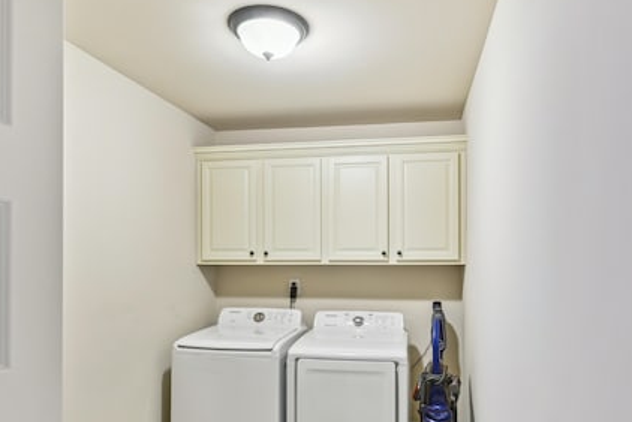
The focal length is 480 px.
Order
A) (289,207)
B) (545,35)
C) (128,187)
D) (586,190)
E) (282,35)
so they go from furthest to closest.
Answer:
(289,207) > (128,187) > (282,35) > (545,35) > (586,190)

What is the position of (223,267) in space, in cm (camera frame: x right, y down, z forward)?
(-71, 44, 376)

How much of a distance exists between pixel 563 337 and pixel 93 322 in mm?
2153

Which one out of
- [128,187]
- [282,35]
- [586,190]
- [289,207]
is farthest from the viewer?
[289,207]

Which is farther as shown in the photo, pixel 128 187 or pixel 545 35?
pixel 128 187

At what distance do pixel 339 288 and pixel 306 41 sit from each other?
1853 mm

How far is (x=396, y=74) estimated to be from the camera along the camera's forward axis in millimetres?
2687

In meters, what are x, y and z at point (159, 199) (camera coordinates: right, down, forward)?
(-0.95, -0.06, 3.04)

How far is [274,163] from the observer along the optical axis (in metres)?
3.40

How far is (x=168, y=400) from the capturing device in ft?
9.82

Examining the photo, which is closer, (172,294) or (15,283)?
(15,283)

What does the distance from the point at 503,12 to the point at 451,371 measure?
2.51 m

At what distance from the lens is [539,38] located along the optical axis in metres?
1.18

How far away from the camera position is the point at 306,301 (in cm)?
359

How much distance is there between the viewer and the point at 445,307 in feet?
11.0

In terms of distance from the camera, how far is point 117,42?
236 centimetres

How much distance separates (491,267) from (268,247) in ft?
5.91

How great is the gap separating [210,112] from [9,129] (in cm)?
261

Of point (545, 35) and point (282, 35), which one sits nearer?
point (545, 35)

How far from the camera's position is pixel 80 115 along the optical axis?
2.40 meters

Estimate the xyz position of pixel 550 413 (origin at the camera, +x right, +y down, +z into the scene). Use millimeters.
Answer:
(528, 456, 1023)

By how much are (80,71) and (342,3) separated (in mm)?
1311

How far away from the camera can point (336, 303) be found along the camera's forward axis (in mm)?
3543
